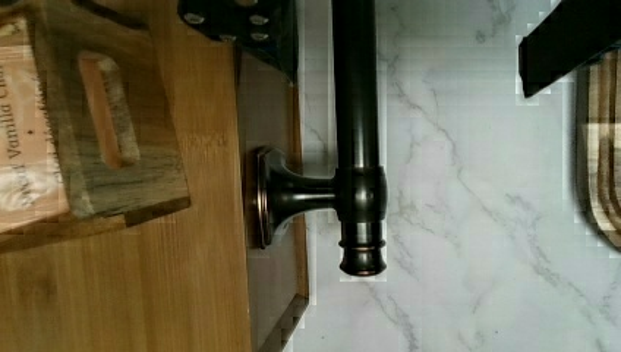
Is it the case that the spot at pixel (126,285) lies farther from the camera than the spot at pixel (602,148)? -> No.
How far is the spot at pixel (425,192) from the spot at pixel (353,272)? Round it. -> Approx. 4 inches.
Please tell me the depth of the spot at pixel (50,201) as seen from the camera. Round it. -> Approx. 6 inches.
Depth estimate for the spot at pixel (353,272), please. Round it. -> Approx. 9 inches.
